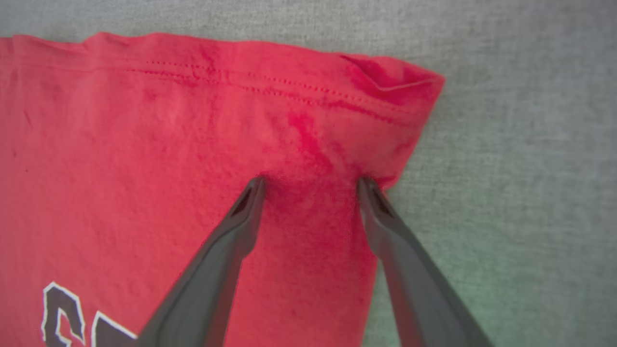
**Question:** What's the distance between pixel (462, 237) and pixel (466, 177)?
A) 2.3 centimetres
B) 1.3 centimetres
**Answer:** A) 2.3 centimetres

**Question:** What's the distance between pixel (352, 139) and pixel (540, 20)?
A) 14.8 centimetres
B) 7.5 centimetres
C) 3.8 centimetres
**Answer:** B) 7.5 centimetres

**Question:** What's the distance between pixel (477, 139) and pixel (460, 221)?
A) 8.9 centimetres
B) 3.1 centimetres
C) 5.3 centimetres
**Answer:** B) 3.1 centimetres

